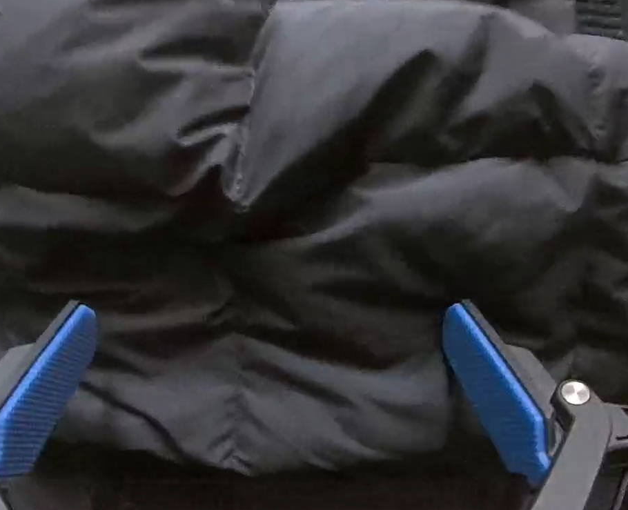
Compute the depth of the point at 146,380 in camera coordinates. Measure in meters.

The camera is 0.133 m from the point at 146,380.

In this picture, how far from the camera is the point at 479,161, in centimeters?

It's 11.4 cm away.

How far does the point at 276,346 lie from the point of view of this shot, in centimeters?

Looks like 13.5 cm.

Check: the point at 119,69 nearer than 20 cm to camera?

yes

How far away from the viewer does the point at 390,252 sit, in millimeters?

Maybe 118 mm.

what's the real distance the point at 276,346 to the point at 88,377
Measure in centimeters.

Straight line: 6.6 cm.

